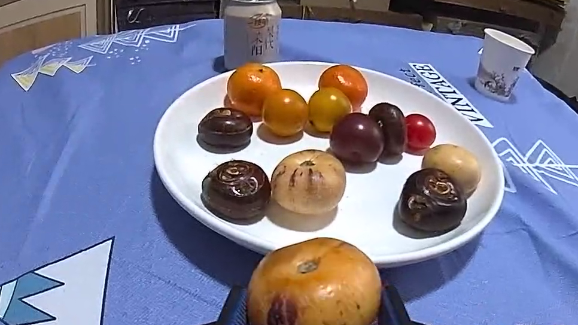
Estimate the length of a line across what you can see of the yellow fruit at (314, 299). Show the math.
Physical size ≈ 4.1 cm
Edge pixels: (247, 289), (378, 310)
Size in pixels = √((378 - 247)² + (310 - 289)²) = 133 px
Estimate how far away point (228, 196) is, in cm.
20.7
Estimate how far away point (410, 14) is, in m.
1.313
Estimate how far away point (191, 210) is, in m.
0.185
